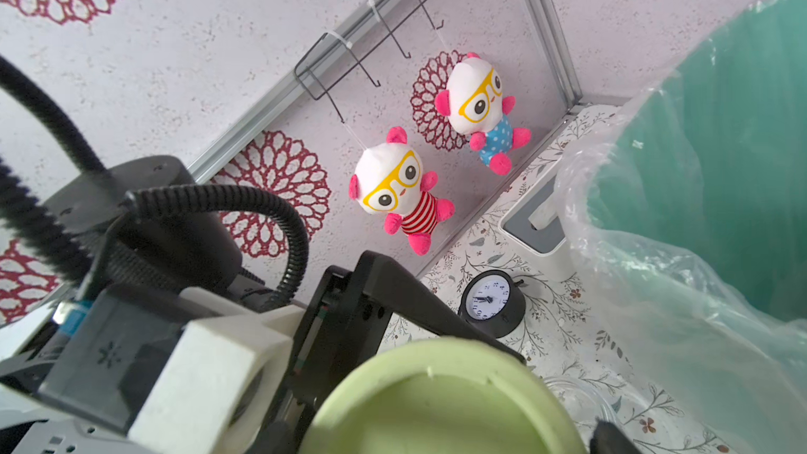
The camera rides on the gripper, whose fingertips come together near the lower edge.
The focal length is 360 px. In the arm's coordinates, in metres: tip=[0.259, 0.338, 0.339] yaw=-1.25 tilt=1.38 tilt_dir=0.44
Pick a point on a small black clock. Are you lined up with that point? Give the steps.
Small black clock: at (490, 302)
Going straight down, the gripper lands at: (445, 445)
Gap right in the image: about -0.099 m (as if seen from straight overhead; perspective puts the point's pixel right of the landing spot)
Gap up in the image: about 0.303 m
Image right, in the arm's axes = (cos(yaw), sin(yaw)) = (cos(-1.25), sin(-1.25)) = (0.315, -0.949)
Image up, in the arm's axes = (-sin(yaw), cos(yaw)) = (0.949, 0.315)
Move = gap right * image right + gap up * image up = -0.099 * (0.315, -0.949) + 0.303 * (0.949, 0.315) = (0.256, 0.189) m
Target = tip + move = (0.259, 0.338) + (0.256, 0.189) = (0.515, 0.527) m
Length of the move = sqrt(0.256^2 + 0.189^2) = 0.318 m
Lined up (within 0.02 m)? 0.318 >= 0.02, so no
